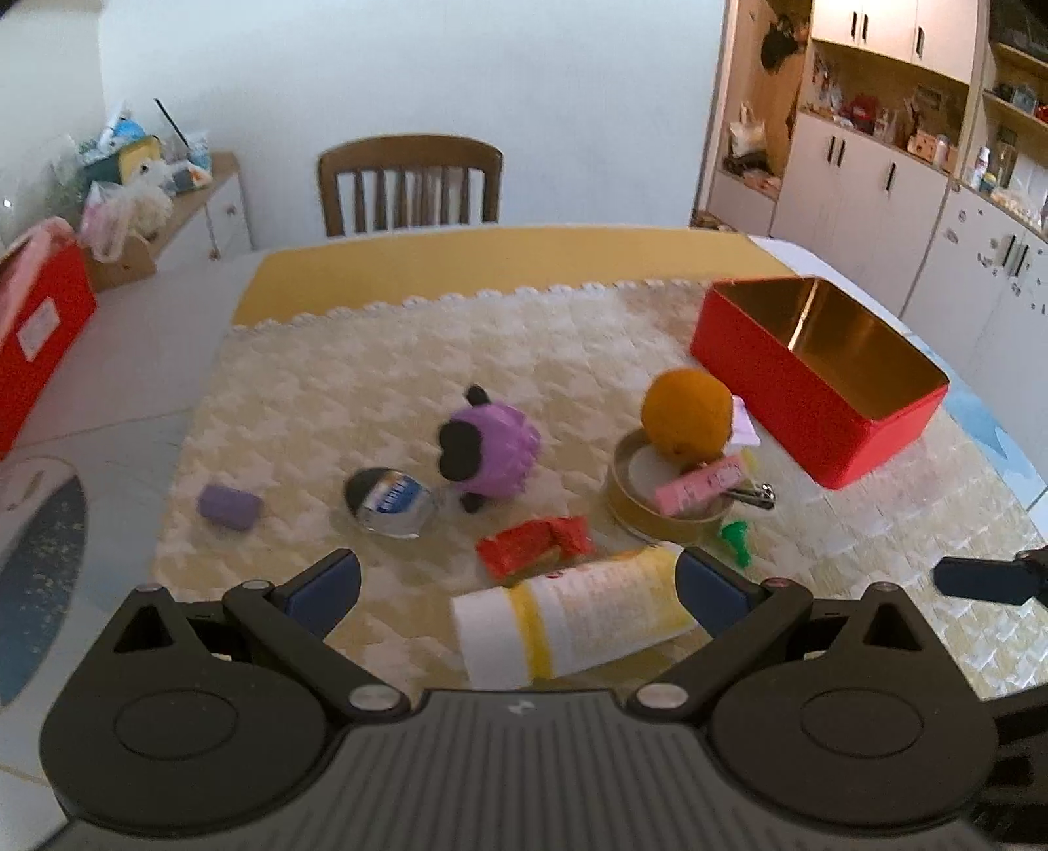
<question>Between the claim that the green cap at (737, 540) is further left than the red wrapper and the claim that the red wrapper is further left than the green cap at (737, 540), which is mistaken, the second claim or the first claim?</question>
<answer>the first claim</answer>
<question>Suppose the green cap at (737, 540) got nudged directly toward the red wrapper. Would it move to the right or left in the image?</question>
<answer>left</answer>
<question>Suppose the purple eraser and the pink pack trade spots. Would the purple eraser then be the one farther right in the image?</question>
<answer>yes</answer>
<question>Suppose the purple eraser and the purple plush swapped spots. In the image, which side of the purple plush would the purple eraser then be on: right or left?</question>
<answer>right</answer>
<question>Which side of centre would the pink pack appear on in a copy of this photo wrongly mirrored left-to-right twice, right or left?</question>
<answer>right</answer>
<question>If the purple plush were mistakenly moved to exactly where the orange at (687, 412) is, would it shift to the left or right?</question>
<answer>right</answer>
